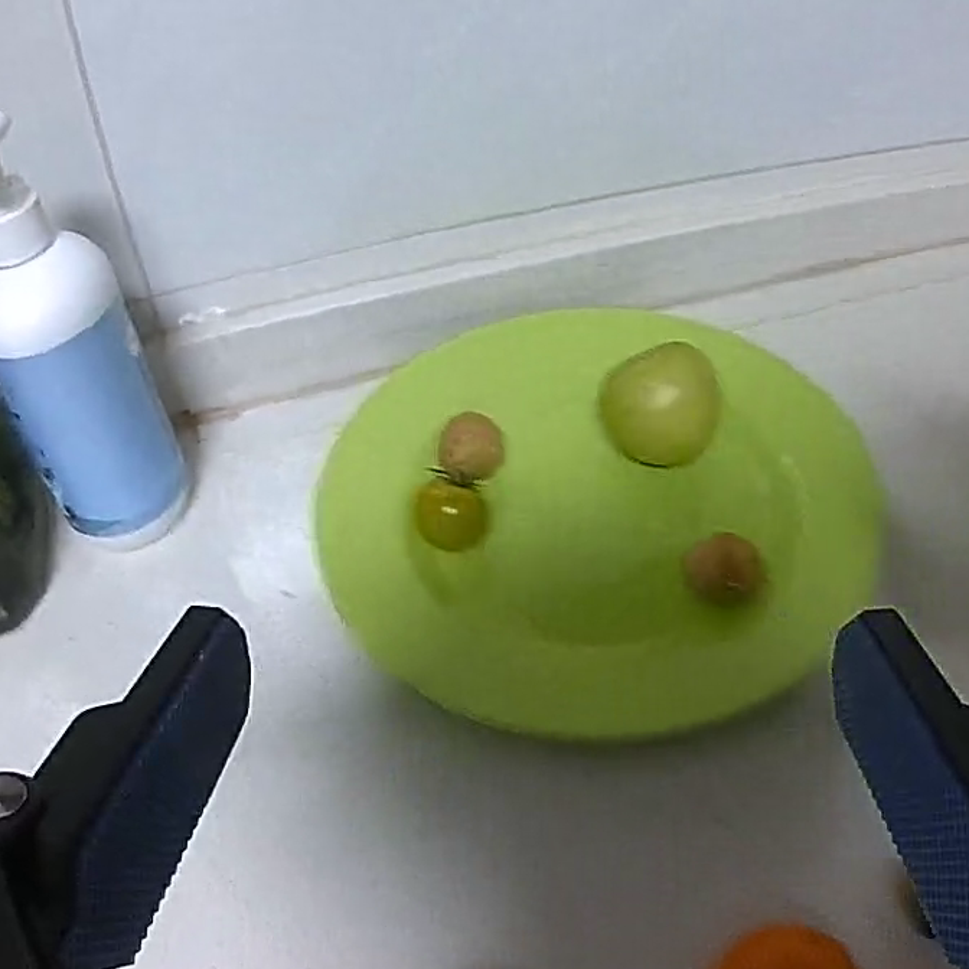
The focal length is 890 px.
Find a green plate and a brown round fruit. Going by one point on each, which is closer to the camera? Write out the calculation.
Green plate: at (570, 625), depth ~ 30.5 cm
Brown round fruit: at (466, 441), depth ~ 34.5 cm
Compare the depths: 30.5 < 34.5
Answer: green plate
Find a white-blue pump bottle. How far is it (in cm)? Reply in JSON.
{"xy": [49, 325], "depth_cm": 26.7}
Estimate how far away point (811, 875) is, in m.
0.232
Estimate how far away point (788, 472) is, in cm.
34.8
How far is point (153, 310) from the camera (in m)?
0.378
